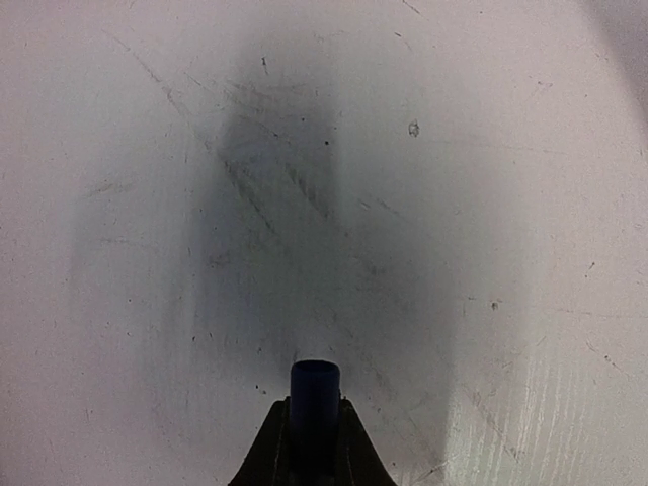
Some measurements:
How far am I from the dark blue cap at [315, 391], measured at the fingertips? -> 0.028 metres.
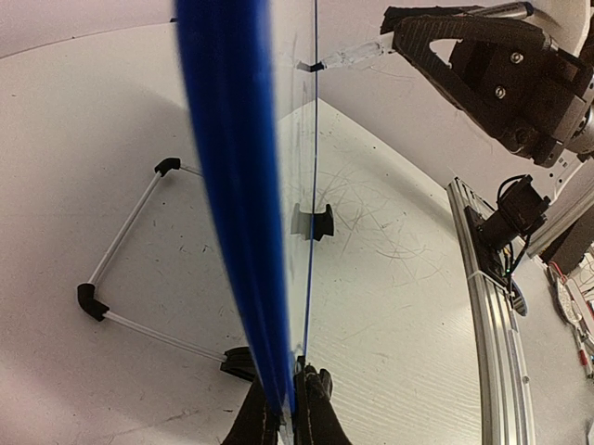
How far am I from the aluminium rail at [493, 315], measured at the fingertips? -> 0.420 metres.
